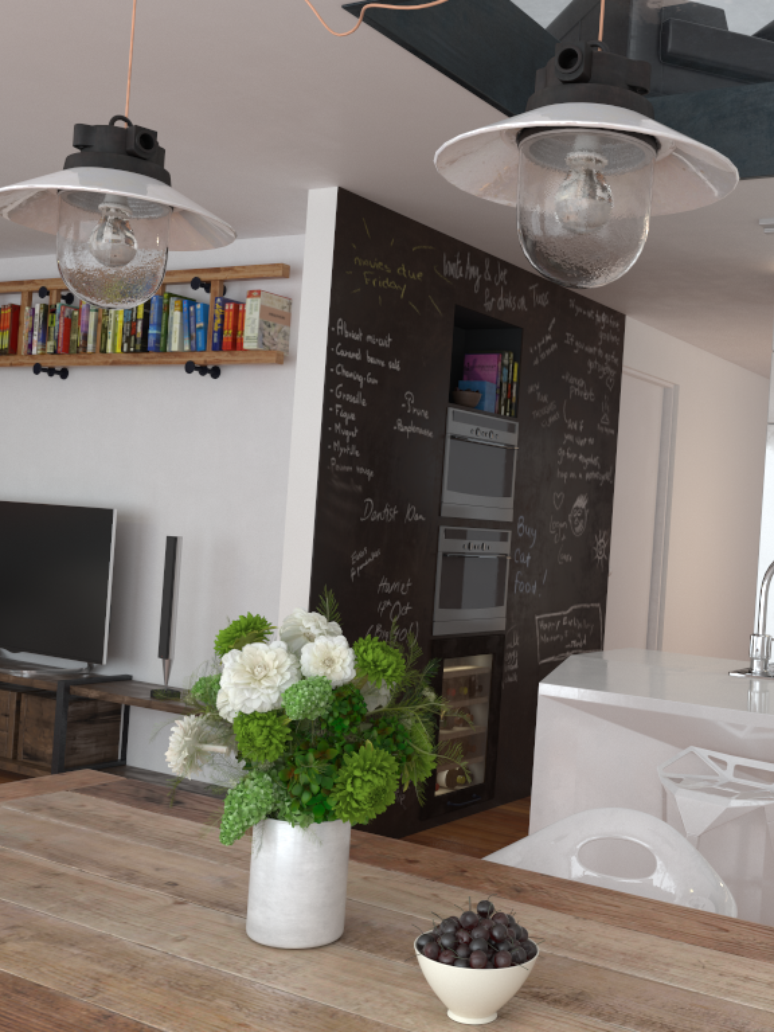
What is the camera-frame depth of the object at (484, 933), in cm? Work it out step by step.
Edge pixels: (414, 945), (538, 946)
True span parallel to the image plane ≈ 14.5 cm
Span in pixels = √((538 − 414)² + (946 − 945)²) = 124 px
Focal length ≈ 1190 px
Depth = focal length × true span / span in pixels = 1190 × 14.5 / 124 = 139.2 cm
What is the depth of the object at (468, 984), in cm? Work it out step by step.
Edge pixels: (416, 957), (535, 963)
True span parallel to the image plane ≈ 14.0 cm
Span in pixels = √((535 − 416)² + (963 − 957)²) = 119 px
Depth = focal length × true span / span in pixels = 1190 × 14.0 / 119 = 140.0 cm
